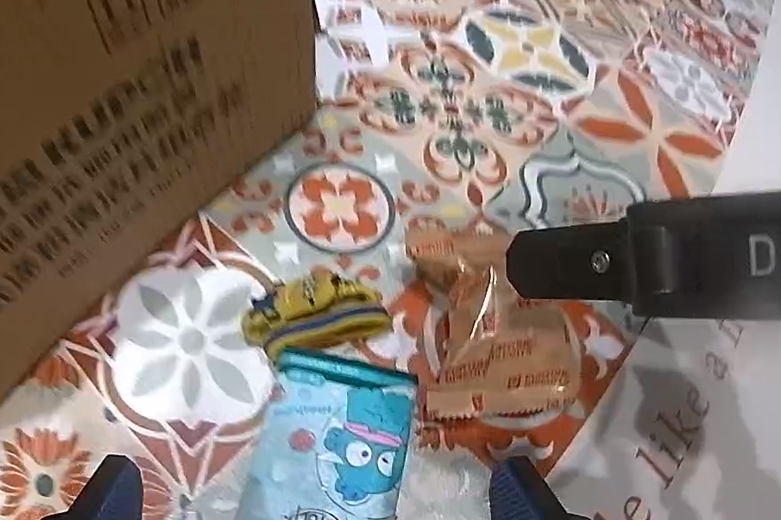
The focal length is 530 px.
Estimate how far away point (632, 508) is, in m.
0.192
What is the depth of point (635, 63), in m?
0.289
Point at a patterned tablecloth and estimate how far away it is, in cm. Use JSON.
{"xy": [537, 82], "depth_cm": 27.7}
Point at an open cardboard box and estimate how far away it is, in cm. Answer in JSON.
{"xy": [20, 109], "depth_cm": 12.6}
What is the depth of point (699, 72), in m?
0.293
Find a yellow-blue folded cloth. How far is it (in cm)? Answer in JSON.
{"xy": [313, 312], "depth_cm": 19.9}
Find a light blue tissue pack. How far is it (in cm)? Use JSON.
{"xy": [326, 466], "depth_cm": 16.9}
